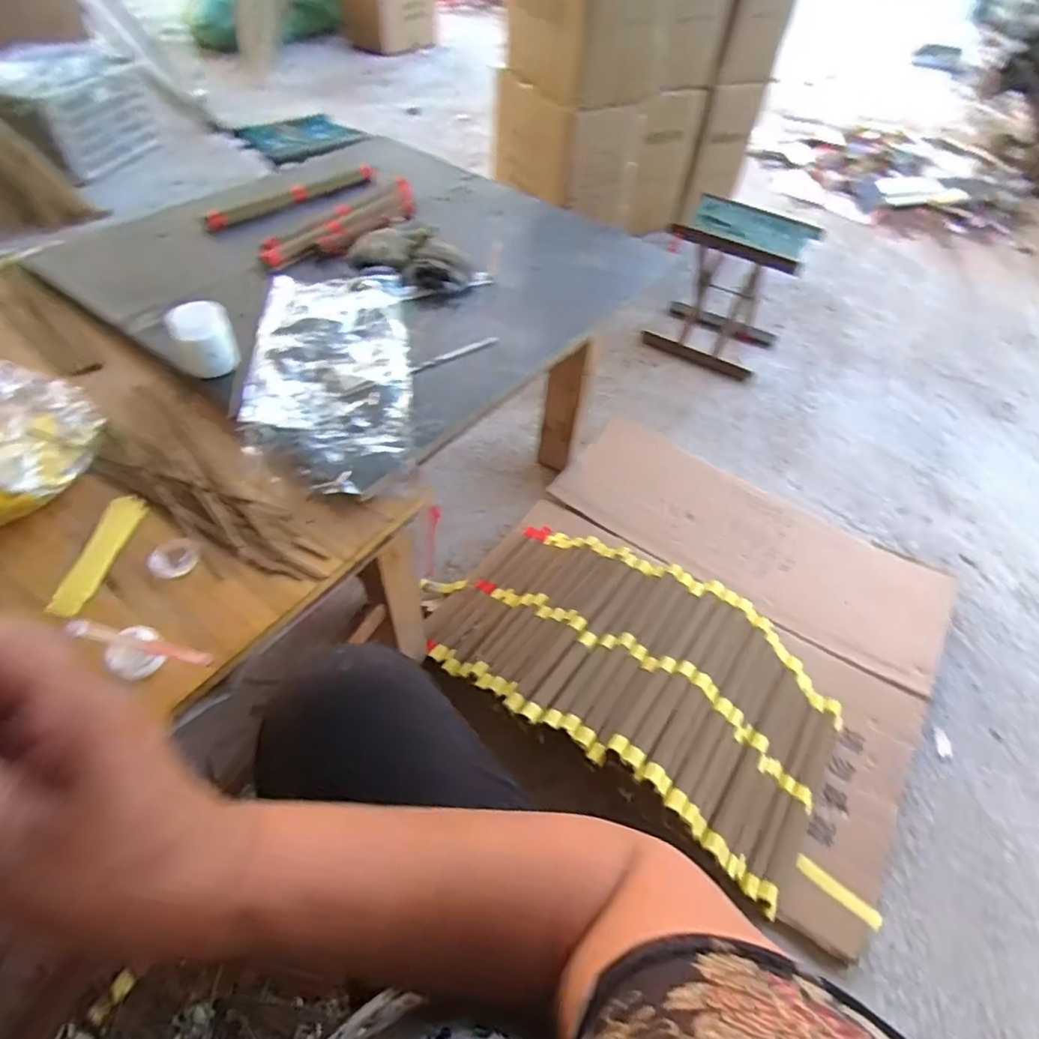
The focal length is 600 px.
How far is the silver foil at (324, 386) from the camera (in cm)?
70.0
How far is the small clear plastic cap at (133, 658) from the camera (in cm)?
47.9
